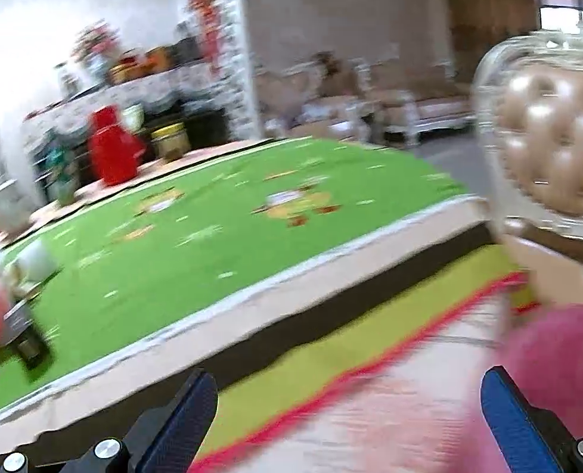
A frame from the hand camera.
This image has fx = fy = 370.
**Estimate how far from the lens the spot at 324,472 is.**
6.5 in

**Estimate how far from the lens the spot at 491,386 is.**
3.7 in

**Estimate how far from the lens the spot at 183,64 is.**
106.4 in

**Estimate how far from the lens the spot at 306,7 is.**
138.3 in

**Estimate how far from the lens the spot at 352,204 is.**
19.5 in

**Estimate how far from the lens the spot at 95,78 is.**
95.1 in

